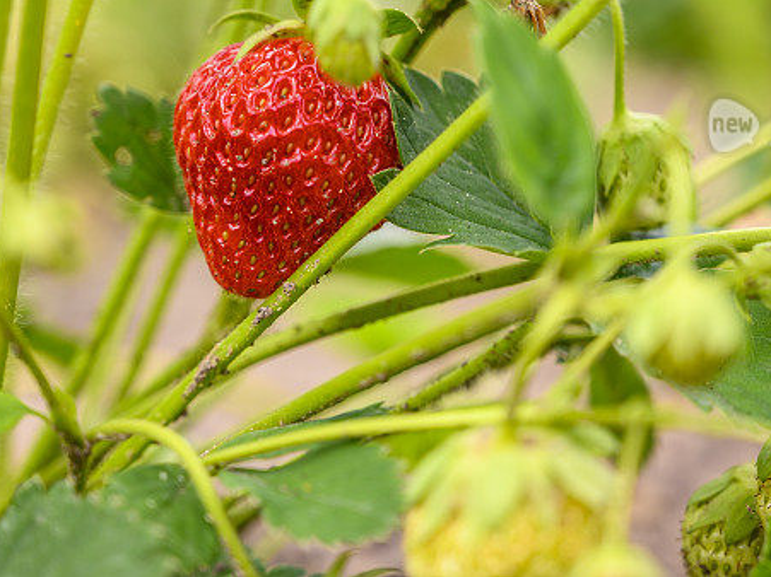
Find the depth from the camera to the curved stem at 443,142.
23.4 centimeters
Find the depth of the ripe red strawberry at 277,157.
26.4 centimeters
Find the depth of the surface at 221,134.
26.6 centimeters
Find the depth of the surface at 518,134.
19.8 centimeters
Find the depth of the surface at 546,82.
20.3 centimeters
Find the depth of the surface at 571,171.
20.1 centimeters
